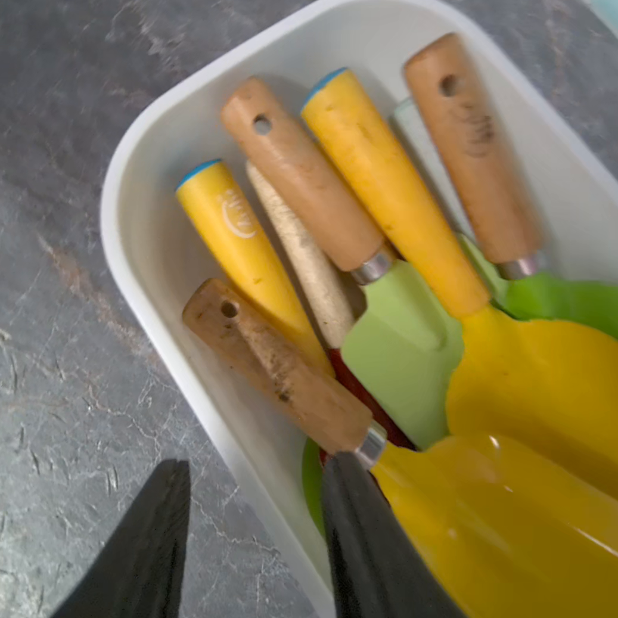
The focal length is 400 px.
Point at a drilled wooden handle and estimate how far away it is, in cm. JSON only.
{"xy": [441, 77], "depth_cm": 14.8}
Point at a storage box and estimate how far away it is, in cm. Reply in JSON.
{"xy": [362, 28], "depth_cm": 16.8}
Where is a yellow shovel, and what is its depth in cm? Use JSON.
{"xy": [549, 383], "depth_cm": 14.9}
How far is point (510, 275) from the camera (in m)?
0.158
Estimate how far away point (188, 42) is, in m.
0.230
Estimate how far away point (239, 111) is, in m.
0.152
